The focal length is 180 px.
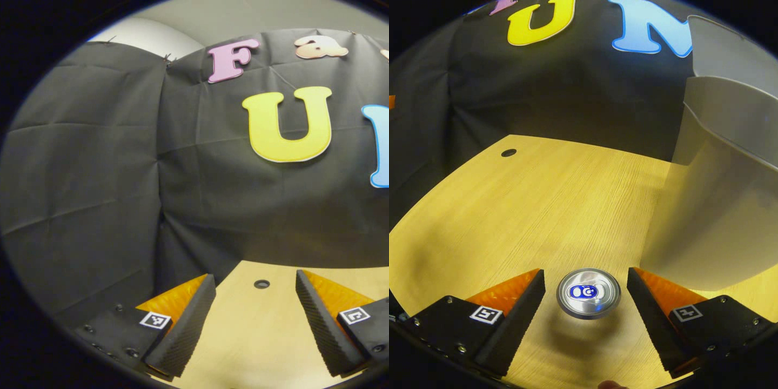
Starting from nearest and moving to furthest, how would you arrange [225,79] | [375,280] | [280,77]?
1. [375,280]
2. [280,77]
3. [225,79]

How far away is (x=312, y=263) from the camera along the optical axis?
523 millimetres

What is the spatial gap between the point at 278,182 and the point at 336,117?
1.200 feet

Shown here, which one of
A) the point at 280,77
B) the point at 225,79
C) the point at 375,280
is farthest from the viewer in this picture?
the point at 225,79

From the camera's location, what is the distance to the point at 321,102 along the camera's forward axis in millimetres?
426

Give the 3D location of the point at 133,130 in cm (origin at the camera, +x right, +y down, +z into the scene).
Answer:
(-36.0, -38.0, 84.9)

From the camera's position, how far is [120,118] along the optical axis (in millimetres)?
781

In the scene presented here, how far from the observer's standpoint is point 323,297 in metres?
0.07

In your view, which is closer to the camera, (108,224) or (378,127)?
(378,127)

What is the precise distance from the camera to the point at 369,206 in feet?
1.17

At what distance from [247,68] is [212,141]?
46.6 centimetres

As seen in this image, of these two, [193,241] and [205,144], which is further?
[193,241]

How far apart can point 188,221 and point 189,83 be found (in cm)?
89.0

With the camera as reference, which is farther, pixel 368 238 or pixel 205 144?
pixel 205 144

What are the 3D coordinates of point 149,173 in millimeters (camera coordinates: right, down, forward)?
(-257, -131, 941)

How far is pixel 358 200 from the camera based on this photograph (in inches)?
15.08

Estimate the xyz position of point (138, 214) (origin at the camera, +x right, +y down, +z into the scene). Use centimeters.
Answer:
(-29.9, 11.3, 87.2)

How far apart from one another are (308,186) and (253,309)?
1.710ft

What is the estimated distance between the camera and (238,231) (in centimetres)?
70.3

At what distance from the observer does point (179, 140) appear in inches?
34.03

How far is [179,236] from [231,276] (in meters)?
0.40

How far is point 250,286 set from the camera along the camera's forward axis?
54.8cm

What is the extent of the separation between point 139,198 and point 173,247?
1.178 ft
